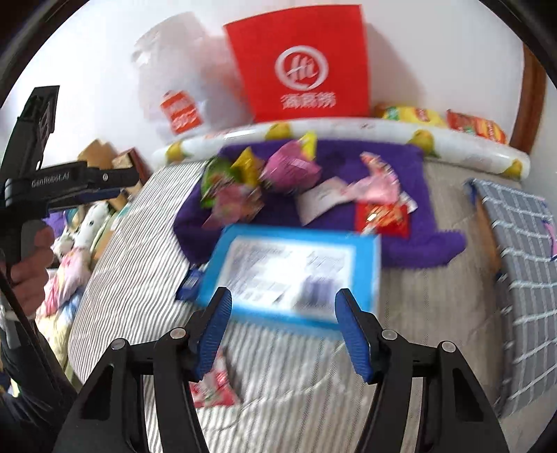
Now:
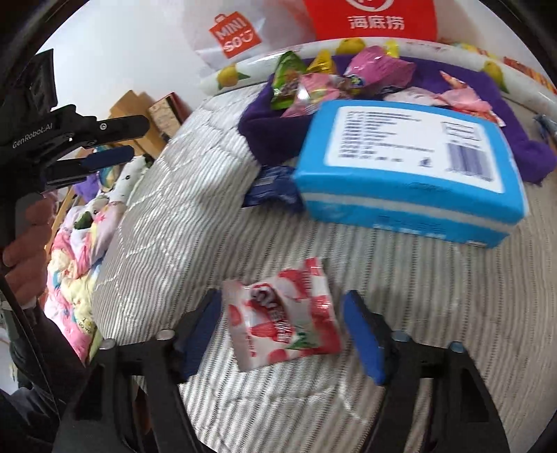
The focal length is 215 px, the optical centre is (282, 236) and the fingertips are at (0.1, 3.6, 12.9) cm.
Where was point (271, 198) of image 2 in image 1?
[191, 300]
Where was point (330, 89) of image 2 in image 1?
[239, 204]
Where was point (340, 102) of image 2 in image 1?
[236, 230]
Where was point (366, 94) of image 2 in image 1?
[278, 195]
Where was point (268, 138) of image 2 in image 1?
[193, 246]
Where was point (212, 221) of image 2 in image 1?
[155, 309]
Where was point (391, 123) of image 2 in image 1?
[265, 259]
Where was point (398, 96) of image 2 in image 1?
[306, 196]
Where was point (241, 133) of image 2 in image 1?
[175, 233]
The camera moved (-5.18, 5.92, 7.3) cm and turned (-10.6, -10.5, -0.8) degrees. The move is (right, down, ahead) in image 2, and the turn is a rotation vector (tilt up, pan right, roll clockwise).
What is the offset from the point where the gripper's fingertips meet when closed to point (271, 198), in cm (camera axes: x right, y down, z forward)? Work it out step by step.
Same point in image 1: (191, 300)
Lens distortion: too large to triangulate
Depth by eye ≈ 17.7 cm
Right of the camera = (x − centre x) × depth ÷ focal length = (271 − 282) × 17.7 ÷ 215 = -0.9 cm
Down from the camera = (y − centre y) × depth ÷ focal length = (198 − 236) × 17.7 ÷ 215 = -3.1 cm
Offset = (right, down, depth) − fingertips = (-0.9, -3.1, 17.7) − (0.1, 3.6, 12.9) = (-1.0, -6.7, 4.8) cm
Would closing now pinch that exact spot? no
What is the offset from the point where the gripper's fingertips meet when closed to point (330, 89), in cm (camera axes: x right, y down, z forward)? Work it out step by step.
Same point in image 1: (239, 204)
Lens distortion: too large to triangulate
Depth by eye ≈ 15.9 cm
Right of the camera ≈ 4.3 cm
Down from the camera ≈ -13.4 cm
Offset = (right, down, depth) − fingertips = (4.3, -13.4, 15.9) − (0.1, 3.6, 12.9) = (4.2, -17.0, 3.0) cm
Would closing now pinch that exact spot? no
